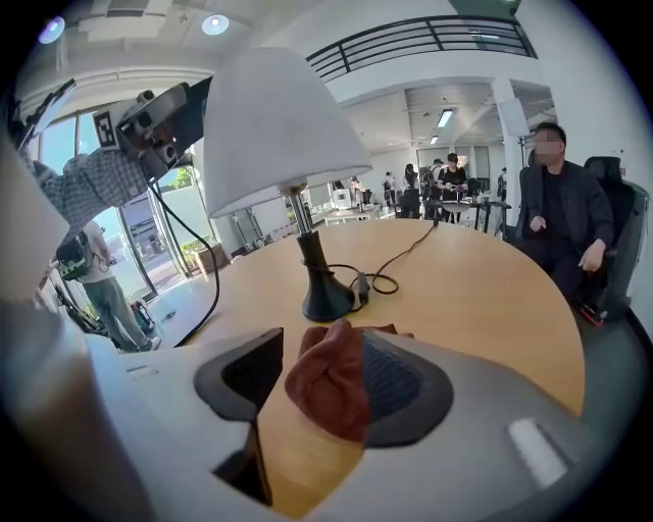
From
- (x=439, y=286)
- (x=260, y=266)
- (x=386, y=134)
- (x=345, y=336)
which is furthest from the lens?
(x=386, y=134)

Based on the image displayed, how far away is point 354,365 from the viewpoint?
0.13 metres

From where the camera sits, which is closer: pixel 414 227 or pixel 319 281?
pixel 319 281

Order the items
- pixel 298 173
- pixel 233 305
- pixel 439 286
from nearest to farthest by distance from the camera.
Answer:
pixel 298 173, pixel 439 286, pixel 233 305

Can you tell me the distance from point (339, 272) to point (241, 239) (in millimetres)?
3748

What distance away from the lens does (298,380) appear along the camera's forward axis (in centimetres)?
11.5

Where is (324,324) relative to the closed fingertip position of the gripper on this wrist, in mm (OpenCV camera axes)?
(8, 52, 121)

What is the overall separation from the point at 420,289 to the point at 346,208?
3195 millimetres

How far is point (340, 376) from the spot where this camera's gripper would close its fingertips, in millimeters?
63

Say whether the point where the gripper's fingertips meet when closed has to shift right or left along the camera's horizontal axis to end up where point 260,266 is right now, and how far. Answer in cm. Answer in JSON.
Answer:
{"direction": "left", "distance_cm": 21.5}

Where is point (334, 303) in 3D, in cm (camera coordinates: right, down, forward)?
(1.6, 7.4, 24.0)

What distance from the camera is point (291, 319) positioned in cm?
25.1

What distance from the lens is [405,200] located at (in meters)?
2.75

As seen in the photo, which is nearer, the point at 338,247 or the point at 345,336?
the point at 345,336

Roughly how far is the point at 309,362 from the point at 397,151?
710.2cm

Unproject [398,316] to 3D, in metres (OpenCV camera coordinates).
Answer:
(0.111, 0.090, 0.210)

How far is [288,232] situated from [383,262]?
4.52 metres

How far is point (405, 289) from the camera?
26.0cm

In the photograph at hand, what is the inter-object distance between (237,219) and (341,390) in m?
3.94

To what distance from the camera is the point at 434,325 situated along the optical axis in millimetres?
176

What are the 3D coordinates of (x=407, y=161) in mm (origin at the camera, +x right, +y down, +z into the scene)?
(3263, -3742, 5036)

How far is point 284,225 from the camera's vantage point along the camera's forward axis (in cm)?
458.0

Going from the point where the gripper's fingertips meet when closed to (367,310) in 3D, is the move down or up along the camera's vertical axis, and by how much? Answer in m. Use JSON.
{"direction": "down", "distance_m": 0.034}

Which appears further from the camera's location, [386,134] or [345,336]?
[386,134]

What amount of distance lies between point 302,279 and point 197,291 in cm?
38.5

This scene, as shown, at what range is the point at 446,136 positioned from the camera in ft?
10.59

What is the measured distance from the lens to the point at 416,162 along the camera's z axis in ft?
16.11
